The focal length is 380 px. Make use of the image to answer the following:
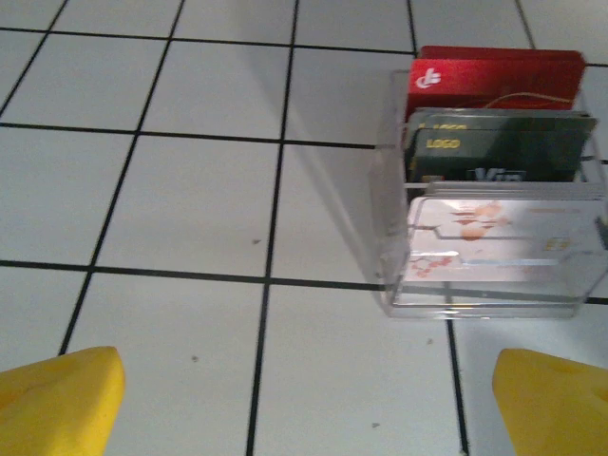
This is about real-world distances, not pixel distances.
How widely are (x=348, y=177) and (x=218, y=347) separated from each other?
0.425ft

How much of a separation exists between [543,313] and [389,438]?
10.9cm

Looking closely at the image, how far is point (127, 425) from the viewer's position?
0.571 ft

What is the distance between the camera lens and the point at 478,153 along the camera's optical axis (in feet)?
0.61

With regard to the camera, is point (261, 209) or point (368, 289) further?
point (261, 209)

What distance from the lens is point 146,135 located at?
257 mm

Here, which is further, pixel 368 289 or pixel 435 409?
pixel 368 289

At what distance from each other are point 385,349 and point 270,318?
62 mm

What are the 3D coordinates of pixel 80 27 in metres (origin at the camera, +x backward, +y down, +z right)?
(-0.307, -0.168, -0.184)

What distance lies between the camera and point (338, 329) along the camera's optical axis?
19.8 centimetres

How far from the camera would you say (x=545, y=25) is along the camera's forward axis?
323mm

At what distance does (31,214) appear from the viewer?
0.738 feet

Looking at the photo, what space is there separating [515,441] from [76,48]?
1.196 feet

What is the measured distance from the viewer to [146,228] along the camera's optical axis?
222 mm

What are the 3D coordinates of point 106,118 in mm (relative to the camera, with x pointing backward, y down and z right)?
(-262, -79, -137)

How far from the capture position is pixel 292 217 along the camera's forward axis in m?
0.23

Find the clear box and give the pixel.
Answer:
[391,218]

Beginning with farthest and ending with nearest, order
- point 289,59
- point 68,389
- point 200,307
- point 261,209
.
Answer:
point 289,59, point 261,209, point 200,307, point 68,389
